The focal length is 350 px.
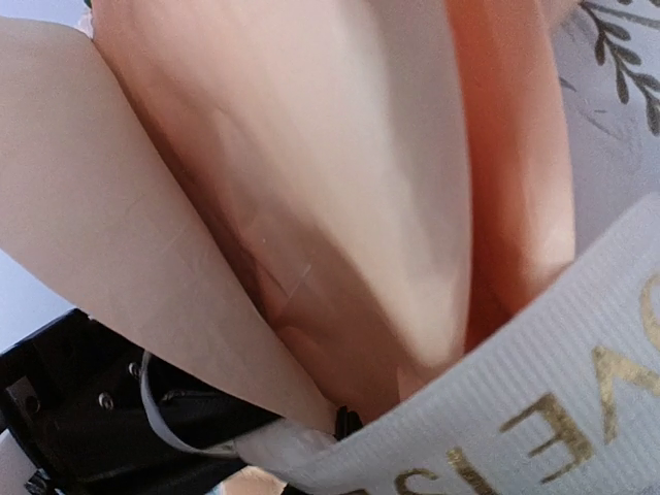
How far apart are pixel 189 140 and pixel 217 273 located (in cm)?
3.8

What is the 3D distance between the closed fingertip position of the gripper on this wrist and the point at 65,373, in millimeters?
106

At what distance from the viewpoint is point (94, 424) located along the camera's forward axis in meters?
0.076

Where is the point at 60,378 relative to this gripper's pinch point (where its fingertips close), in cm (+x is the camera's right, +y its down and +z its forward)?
(-10.6, -0.1, 0.7)

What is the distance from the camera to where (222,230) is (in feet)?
0.324

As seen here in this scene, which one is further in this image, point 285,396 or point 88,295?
point 285,396

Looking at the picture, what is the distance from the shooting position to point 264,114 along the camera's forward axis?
0.070m

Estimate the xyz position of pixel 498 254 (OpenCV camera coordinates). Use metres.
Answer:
(0.035, 0.002, 0.067)

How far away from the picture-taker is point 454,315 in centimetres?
6.8

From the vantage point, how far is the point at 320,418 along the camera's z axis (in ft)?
0.290

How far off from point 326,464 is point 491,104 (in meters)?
0.082

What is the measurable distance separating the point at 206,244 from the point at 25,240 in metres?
0.048

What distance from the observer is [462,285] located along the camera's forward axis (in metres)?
0.068

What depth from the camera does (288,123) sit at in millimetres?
67

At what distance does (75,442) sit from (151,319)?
54 mm

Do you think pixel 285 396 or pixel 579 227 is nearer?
pixel 579 227

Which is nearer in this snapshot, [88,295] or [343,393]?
[88,295]

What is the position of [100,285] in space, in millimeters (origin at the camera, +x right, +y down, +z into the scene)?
(-53, 9, 68)

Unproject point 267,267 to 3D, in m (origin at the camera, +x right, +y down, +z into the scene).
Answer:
(-0.017, 0.006, 0.094)

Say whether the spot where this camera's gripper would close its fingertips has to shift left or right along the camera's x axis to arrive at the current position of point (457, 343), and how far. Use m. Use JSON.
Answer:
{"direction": "right", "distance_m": 0.025}

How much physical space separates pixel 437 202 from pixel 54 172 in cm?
9.0

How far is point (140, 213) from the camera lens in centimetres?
8.1

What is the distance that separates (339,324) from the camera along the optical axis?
3.36 inches
